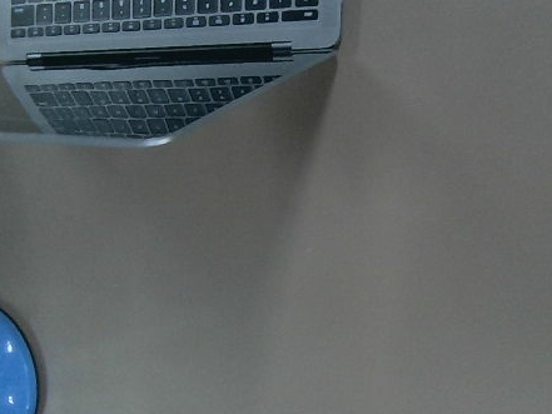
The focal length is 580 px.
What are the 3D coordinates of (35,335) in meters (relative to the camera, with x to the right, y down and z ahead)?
(-0.204, 0.110, 0.511)

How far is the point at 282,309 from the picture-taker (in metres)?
0.414

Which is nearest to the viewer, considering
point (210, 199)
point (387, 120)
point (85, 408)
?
point (387, 120)

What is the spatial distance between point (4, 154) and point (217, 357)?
260 mm

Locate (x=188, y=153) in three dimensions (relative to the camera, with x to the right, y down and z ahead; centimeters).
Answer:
(-6.6, -4.1, 44.0)

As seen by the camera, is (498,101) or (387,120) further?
(387,120)

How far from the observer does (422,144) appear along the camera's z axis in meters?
0.367

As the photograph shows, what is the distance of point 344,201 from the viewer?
390 mm

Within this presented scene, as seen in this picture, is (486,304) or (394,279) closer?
(486,304)

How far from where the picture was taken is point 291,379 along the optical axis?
1.356 ft

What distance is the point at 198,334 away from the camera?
0.444 m

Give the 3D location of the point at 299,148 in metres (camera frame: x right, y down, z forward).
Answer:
(0.017, -0.041, 0.402)

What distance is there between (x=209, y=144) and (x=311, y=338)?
159mm

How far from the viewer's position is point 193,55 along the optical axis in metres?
0.427

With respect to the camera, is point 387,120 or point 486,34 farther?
point 387,120

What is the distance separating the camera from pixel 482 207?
13.92 inches

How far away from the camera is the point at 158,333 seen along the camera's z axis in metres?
0.459

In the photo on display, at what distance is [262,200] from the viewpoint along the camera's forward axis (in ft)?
1.366

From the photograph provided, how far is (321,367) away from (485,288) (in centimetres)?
12.6

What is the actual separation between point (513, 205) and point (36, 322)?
39.7cm

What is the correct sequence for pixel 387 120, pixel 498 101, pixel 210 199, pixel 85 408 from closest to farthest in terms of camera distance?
pixel 498 101
pixel 387 120
pixel 210 199
pixel 85 408

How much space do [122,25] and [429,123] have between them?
0.247 meters

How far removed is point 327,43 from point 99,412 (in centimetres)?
34.5
